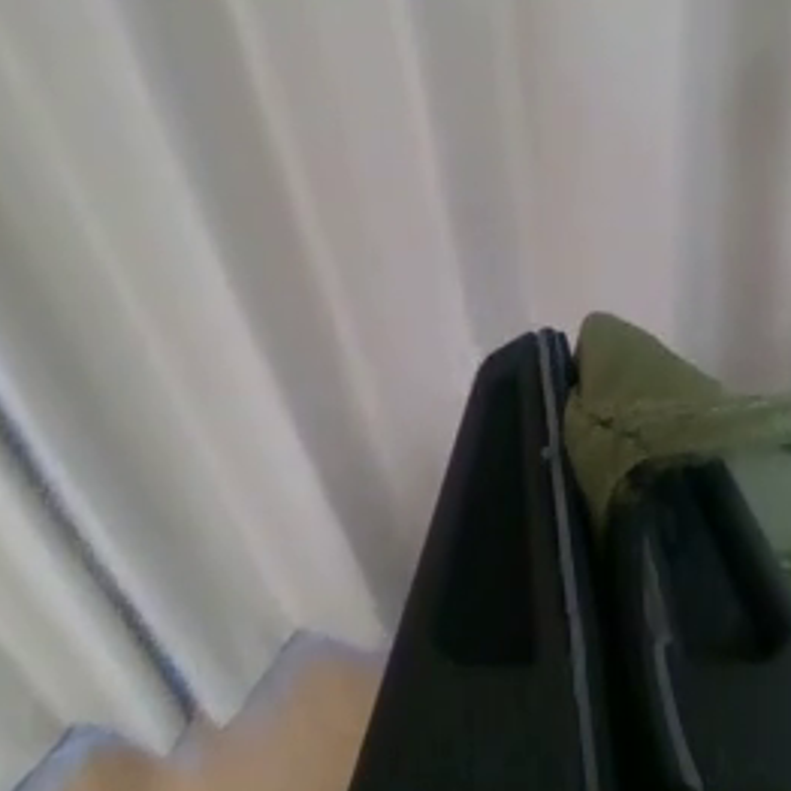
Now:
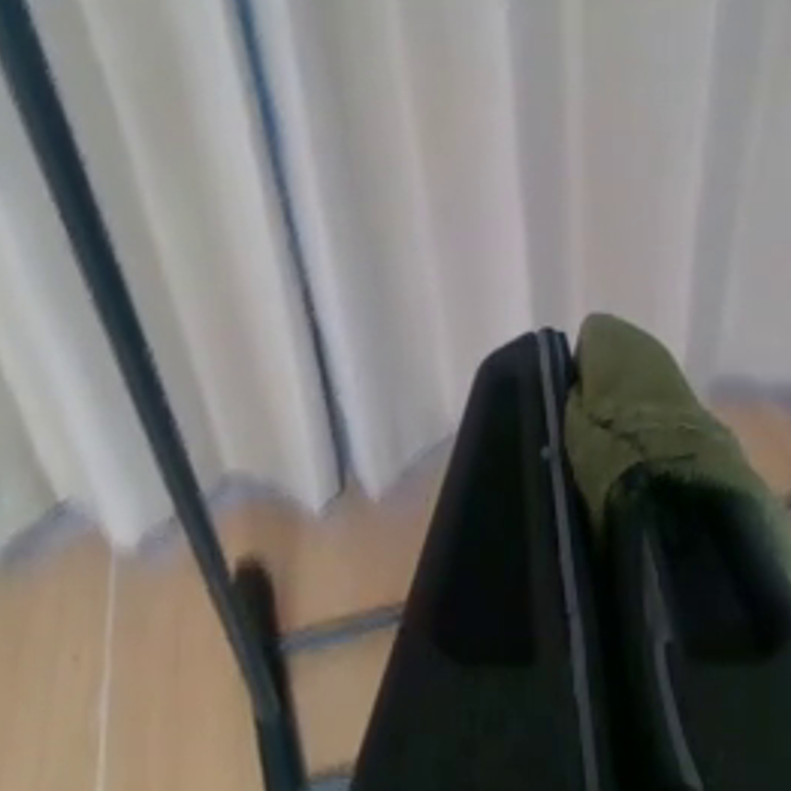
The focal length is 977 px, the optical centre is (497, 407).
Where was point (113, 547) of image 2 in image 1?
out of view
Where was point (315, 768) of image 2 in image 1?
out of view
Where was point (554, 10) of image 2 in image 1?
[283, 240]
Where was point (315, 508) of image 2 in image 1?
[162, 754]
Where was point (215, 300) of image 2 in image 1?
out of view
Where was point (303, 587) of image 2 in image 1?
out of view
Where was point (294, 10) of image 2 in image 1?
out of view
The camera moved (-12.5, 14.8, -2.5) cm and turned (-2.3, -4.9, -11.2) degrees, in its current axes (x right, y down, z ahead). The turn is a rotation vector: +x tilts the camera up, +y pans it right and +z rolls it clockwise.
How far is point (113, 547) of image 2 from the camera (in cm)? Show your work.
Same point in image 1: out of view, so can't triangulate
Depth ≈ 114.1 cm
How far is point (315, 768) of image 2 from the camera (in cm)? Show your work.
Same point in image 1: out of view, so can't triangulate
Depth ≈ 95.1 cm
